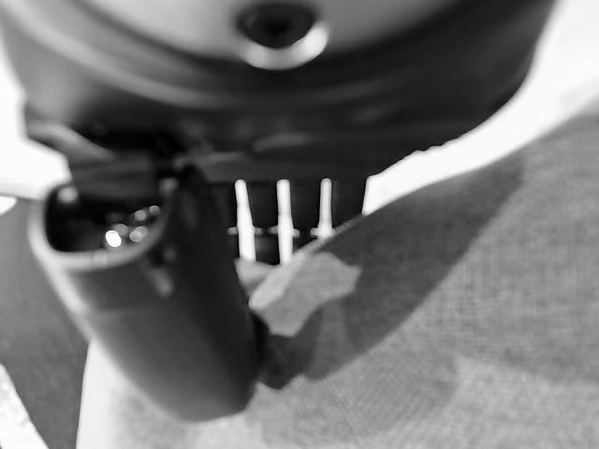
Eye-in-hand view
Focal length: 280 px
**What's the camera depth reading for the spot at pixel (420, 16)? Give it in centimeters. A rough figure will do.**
~4 centimeters

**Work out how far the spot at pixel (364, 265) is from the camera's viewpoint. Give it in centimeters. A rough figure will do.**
~10 centimeters

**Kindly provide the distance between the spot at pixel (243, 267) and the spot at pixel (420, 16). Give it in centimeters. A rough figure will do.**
~11 centimeters

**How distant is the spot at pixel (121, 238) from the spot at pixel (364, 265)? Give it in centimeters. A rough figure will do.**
~7 centimeters

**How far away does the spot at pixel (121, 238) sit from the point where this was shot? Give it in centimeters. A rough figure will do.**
~7 centimeters

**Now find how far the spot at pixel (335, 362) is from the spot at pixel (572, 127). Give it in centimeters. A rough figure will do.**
~12 centimeters

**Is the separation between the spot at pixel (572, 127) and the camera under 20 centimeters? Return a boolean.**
true

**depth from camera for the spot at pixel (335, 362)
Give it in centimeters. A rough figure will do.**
~10 centimeters

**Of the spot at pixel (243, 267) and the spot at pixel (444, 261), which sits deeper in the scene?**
the spot at pixel (243, 267)

